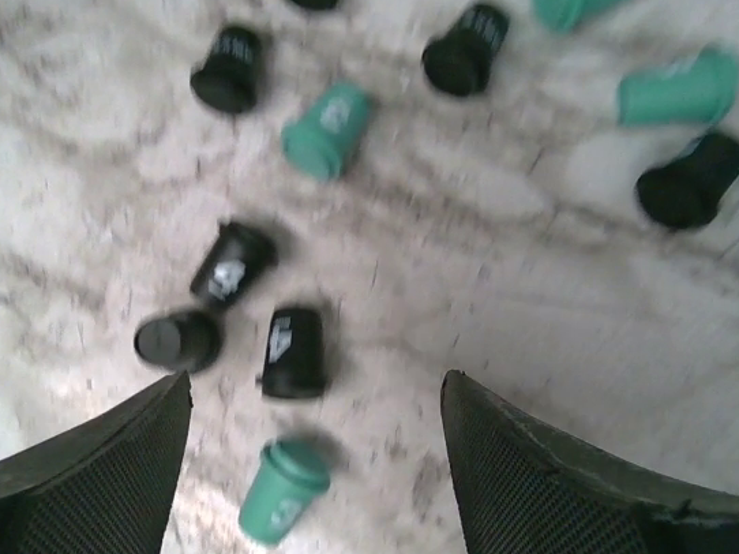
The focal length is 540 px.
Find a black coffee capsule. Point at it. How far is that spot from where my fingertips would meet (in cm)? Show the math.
Where the fingertips would meet: at (302, 389), depth: about 14.9 cm
Black coffee capsule: at (458, 57), depth: about 25.3 cm
Forward = object depth - fingertip depth = 25.3 - 14.9 = 10.4 cm
Right of the fingertips: about 7.0 cm
Down from the fingertips: about -14.4 cm
Straight-line distance = sqrt(forward^2 + right^2 + down^2) = sqrt(10.4^2 + 7.0^2 + (-14.4)^2) = 19.1 cm
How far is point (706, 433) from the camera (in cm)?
24.8
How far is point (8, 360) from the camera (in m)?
0.301
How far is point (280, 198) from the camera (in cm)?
29.1
